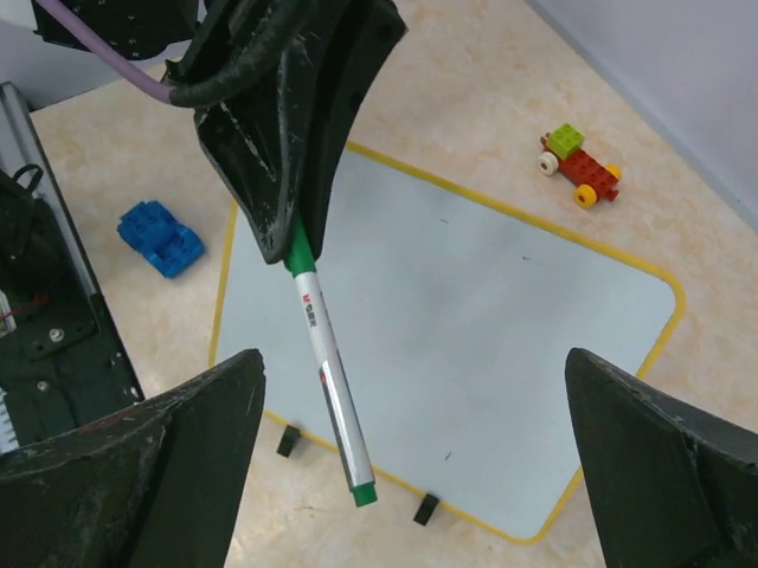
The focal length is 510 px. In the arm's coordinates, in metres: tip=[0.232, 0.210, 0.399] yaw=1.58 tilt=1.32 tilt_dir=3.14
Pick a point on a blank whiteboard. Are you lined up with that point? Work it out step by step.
Blank whiteboard: pixel (466, 295)
Going straight down, the gripper lands at: (400, 478)
Offset right in the image ≈ 0.044 m
Offset up in the image ≈ 0.118 m
Image right, in the arm's axes = (cos(yaw), sin(yaw)) = (cos(1.58), sin(1.58)) = (-0.009, 1.000)
Image up, in the arm's axes = (-sin(yaw), cos(yaw)) = (-1.000, -0.009)
Move = offset right * image right + offset up * image up = 0.044 * (-0.009, 1.000) + 0.118 * (-1.000, -0.009) = (-0.118, 0.043) m
New position = tip + move = (0.232, 0.210) + (-0.118, 0.043) = (0.114, 0.253) m
Distance to move = sqrt((-0.118)^2 + 0.043^2) = 0.126 m
Lined up (within 0.02 m)? 0.126 >= 0.02, so no
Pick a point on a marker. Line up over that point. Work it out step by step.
Marker: pixel (299, 263)
Going straight down, the gripper lands at: (400, 478)
Offset right in the image ≈ -0.049 m
Offset up in the image ≈ 0.059 m
Image right, in the arm's axes = (cos(yaw), sin(yaw)) = (cos(1.58), sin(1.58)) = (-0.009, 1.000)
Image up, in the arm's axes = (-sin(yaw), cos(yaw)) = (-1.000, -0.009)
Move = offset right * image right + offset up * image up = -0.049 * (-0.009, 1.000) + 0.059 * (-1.000, -0.009) = (-0.059, -0.050) m
New position = tip + move = (0.232, 0.210) + (-0.059, -0.050) = (0.173, 0.160) m
Distance to move = sqrt((-0.059)^2 + (-0.050)^2) = 0.077 m
Lined up already (within 0.02 m)? 0.077 >= 0.02, so no
